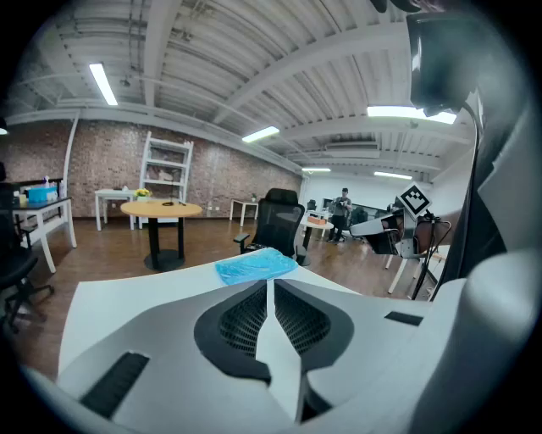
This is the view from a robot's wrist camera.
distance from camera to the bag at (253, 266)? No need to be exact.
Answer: about 0.5 metres
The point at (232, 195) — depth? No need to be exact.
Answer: about 4.2 metres
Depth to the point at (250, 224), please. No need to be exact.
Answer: about 4.2 metres
